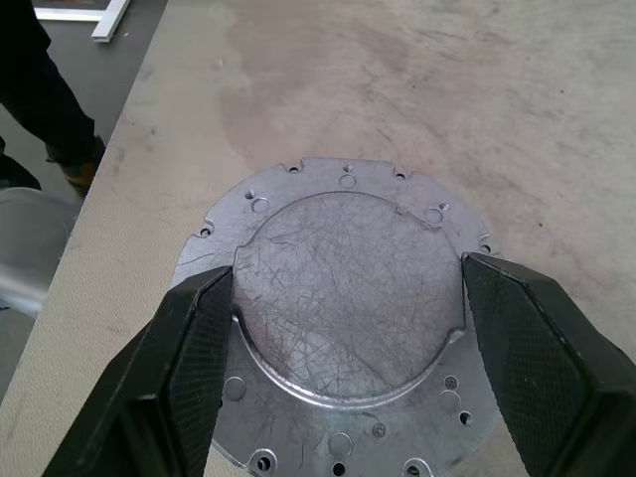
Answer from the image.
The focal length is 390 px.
How far would I have to move to get from the surface at (x=52, y=414) to the surface at (x=305, y=403) in a straight line? Answer in a sentence. That's roughly 10.8 cm.
Range to the surface at (x=372, y=42)? Tell me briefly. Depth: 24.2 cm.
Which sits closer to the camera, the surface at (x=387, y=256) or the surface at (x=159, y=102), in this frame? Tell me briefly. Going with the surface at (x=387, y=256).
If I'm looking through this camera, how far away is the surface at (x=52, y=414)? Tell me briefly. Estimated at 13.9 cm.
What is the distance between the surface at (x=372, y=42) and the surface at (x=512, y=315), measured point to point? Tell me briefly. About 21.5 cm, straight-line.
How far away does the surface at (x=313, y=267) sit from the point where this was shot? Answer in a sentence. That's 10.4 cm.
The surface at (x=512, y=315) — depth? Answer in a sentence. It's 7.6 cm away.
Let me know the depth of the surface at (x=305, y=403). Tell me briefly. 8.9 cm.
